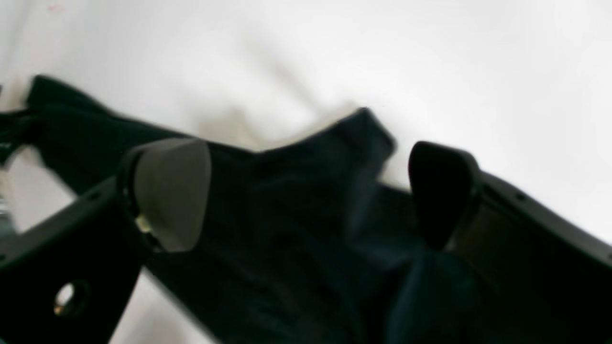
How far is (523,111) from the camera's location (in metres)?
0.17

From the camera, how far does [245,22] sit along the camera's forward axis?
0.857ft

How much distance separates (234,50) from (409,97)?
0.582ft

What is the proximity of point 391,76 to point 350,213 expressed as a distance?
109 millimetres

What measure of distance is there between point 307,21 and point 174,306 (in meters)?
0.31

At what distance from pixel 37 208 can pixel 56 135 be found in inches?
4.69

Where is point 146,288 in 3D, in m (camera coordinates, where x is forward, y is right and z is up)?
(0.284, -0.175, -0.127)

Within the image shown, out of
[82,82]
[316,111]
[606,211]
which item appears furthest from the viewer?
[82,82]

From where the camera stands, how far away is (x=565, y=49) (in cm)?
16.0

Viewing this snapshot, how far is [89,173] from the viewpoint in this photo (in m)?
0.34

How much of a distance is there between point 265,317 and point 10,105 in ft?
2.00

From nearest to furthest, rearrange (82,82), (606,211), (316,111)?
(606,211)
(316,111)
(82,82)

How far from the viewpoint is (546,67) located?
6.40 inches

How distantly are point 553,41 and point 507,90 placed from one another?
0.04m

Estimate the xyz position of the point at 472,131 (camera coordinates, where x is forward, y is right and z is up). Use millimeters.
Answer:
(175, 111, 28)

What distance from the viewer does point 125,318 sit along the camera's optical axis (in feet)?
0.97

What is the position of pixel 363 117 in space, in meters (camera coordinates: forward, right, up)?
(0.200, 0.043, 0.042)

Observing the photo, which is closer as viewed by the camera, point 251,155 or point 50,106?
point 251,155

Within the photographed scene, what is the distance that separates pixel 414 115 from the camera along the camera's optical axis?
7.51 inches

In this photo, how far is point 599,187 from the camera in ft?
0.48

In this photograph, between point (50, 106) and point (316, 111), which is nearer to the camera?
point (316, 111)

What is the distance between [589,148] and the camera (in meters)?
0.15

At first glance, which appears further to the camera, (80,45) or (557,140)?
(80,45)
